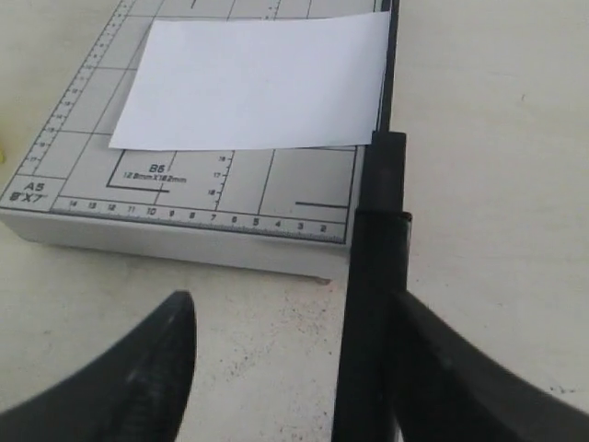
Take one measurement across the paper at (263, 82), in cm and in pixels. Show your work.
Physical size ≈ 13.8 cm
Edge pixels: (132, 88), (382, 78)
Size in the image = √((382 − 132)² + (88 − 78)²) = 250 px
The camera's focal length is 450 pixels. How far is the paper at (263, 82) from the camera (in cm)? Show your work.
Distance from the camera = focal length × physical size ÷ size in the image = 450 × 13.8 ÷ 250 = 24.8 cm
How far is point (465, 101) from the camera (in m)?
0.27
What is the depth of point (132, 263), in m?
0.24
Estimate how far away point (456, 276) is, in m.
0.21
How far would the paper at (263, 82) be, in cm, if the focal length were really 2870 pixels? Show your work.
Distance from the camera = focal length × physical size ÷ size in the image = 2870 × 13.8 ÷ 250 = 158.4 cm
